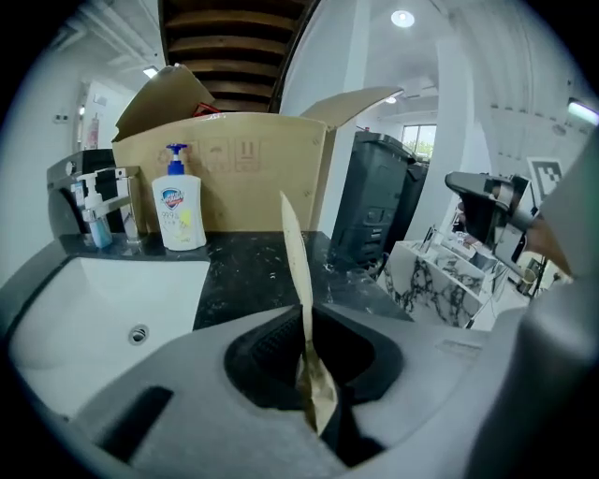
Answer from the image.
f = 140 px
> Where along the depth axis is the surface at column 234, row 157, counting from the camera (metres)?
0.241 metres
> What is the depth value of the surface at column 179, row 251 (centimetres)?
22.8 centimetres
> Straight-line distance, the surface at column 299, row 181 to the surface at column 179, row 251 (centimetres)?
29.6 centimetres
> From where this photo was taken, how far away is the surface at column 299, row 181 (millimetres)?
313 millimetres
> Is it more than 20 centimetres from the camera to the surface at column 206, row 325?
no
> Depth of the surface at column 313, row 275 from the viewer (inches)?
9.5 inches
